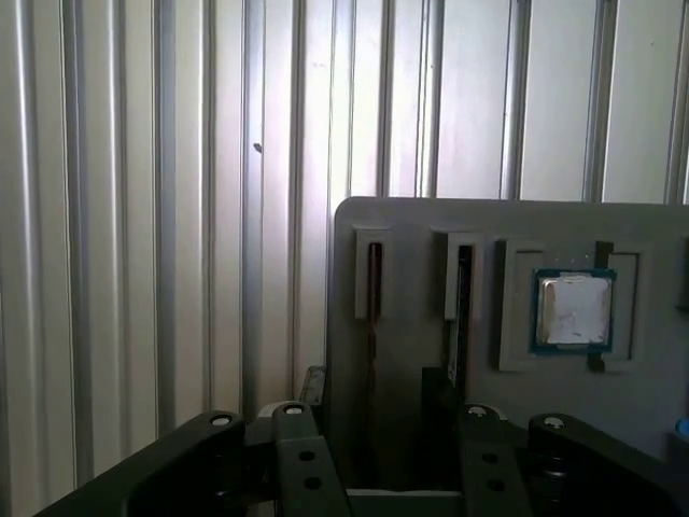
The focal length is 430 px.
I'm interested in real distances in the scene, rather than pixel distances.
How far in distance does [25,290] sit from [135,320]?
0.171 ft

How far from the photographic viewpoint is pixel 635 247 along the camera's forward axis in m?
0.181

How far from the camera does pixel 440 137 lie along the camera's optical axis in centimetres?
19.3

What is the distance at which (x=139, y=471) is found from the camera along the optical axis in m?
0.083

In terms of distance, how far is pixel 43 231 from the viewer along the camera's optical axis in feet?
0.633

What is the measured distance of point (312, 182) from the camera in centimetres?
19.3

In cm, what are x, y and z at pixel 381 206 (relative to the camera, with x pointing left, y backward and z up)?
(-1.6, -18.7, 2.5)

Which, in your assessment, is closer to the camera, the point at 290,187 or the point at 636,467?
the point at 636,467

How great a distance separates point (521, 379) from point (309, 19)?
0.189m

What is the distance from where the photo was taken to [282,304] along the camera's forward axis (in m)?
0.198

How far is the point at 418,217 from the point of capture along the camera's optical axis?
18.8cm

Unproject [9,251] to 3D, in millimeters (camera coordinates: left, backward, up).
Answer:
(155, -193, 6)

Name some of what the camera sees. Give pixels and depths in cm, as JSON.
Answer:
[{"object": "small square silver chip", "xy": [575, 311], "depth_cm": 18.1}, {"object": "ram", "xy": [373, 324], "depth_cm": 19.0}, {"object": "grey holder plate", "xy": [410, 232], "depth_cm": 18.8}]

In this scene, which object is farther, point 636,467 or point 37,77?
point 37,77

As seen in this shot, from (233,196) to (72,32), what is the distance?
0.100 m

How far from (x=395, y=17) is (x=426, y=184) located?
0.075 metres

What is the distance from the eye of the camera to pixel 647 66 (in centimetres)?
19.2
